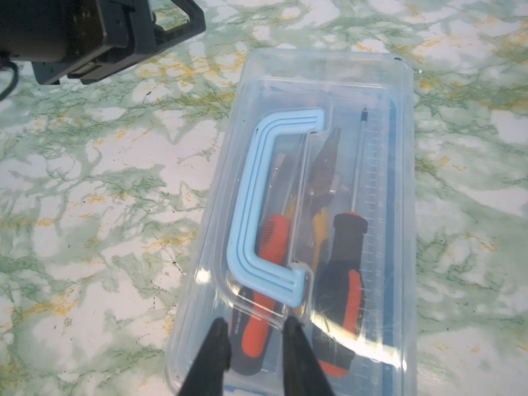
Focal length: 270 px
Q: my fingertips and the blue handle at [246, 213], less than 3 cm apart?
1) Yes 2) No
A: 2
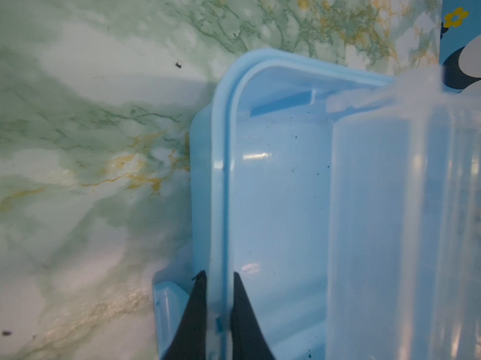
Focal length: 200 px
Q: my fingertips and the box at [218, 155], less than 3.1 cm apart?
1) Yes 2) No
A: 2
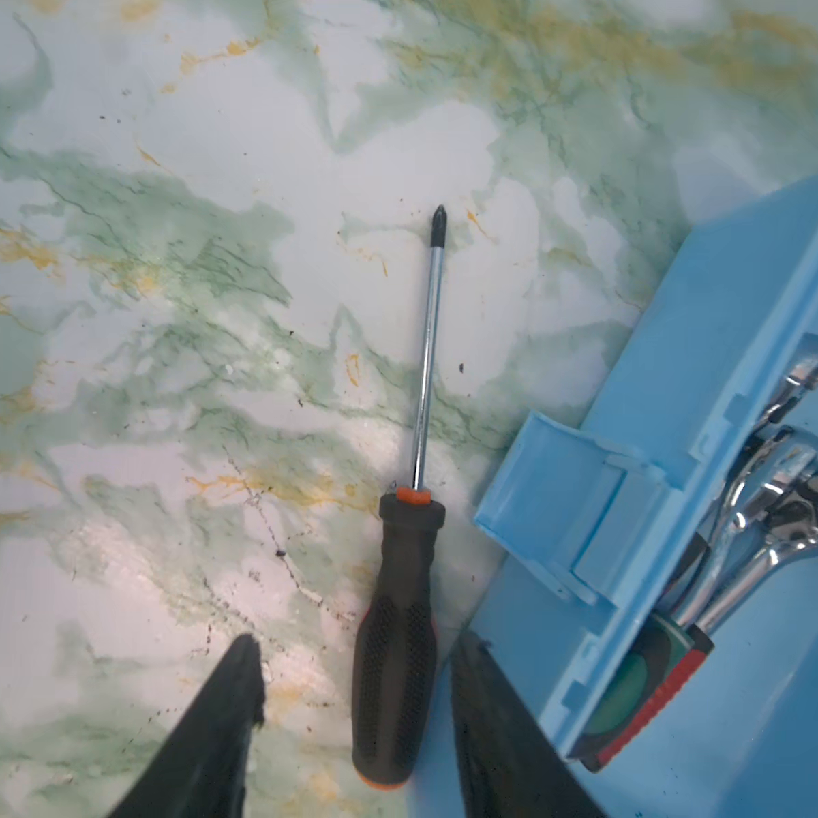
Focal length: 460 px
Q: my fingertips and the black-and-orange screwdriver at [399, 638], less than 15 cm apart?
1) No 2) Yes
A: 2
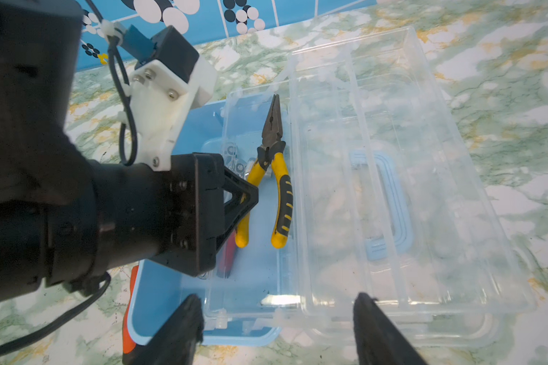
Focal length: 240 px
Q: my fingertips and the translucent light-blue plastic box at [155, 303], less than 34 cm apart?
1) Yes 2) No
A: 1
